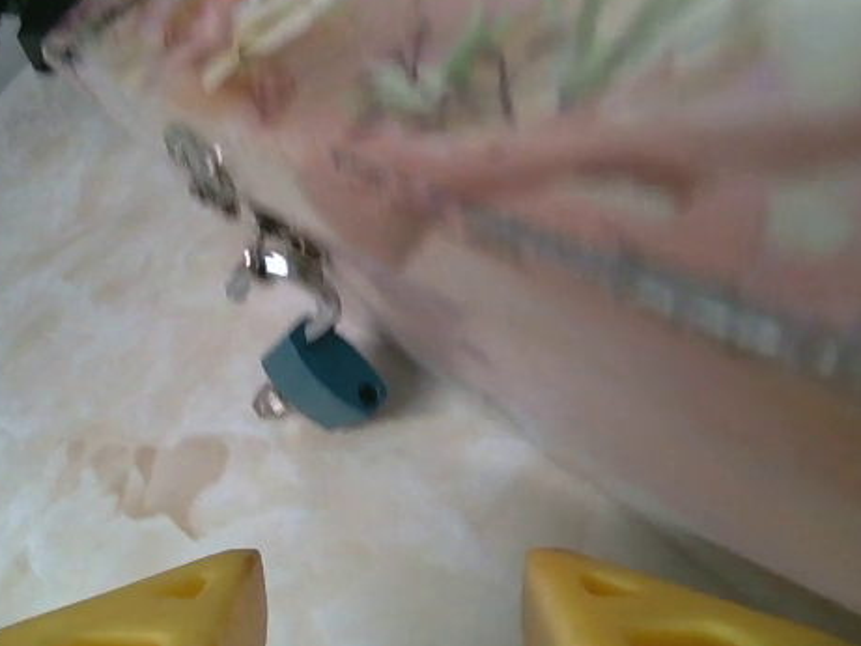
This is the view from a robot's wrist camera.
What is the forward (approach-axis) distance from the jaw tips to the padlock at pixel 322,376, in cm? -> 6.1 cm
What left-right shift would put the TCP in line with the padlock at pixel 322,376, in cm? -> 1.4 cm to the left
